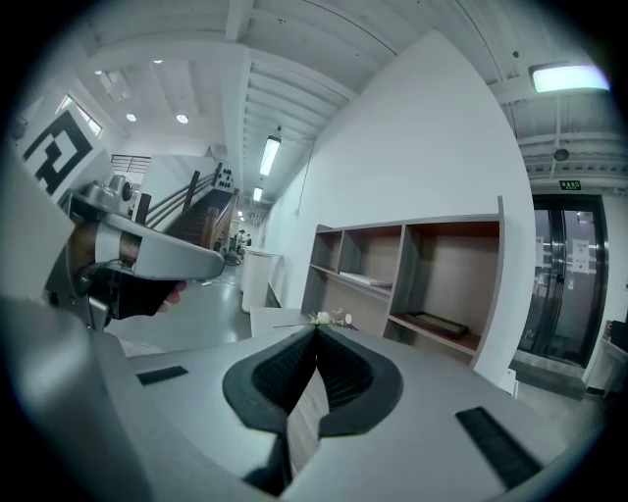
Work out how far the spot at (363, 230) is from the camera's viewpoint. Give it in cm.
60 centimetres
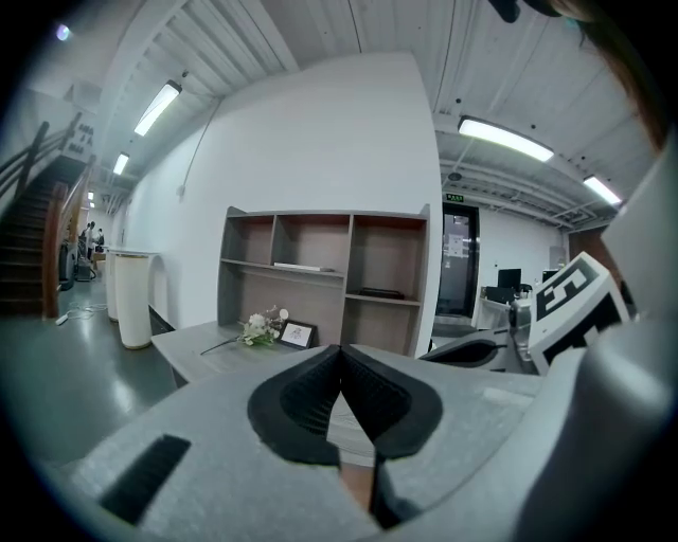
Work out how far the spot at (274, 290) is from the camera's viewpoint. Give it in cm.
73 centimetres
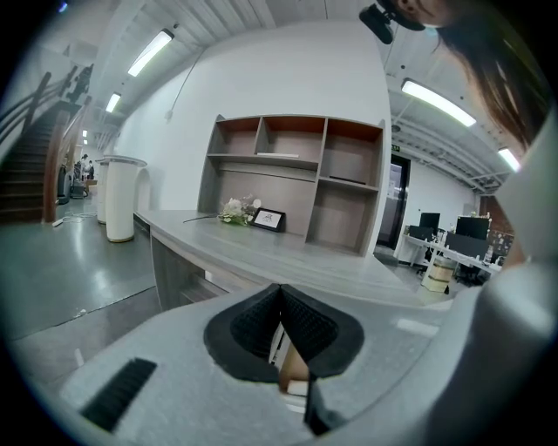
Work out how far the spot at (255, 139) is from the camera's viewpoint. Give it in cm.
56 centimetres
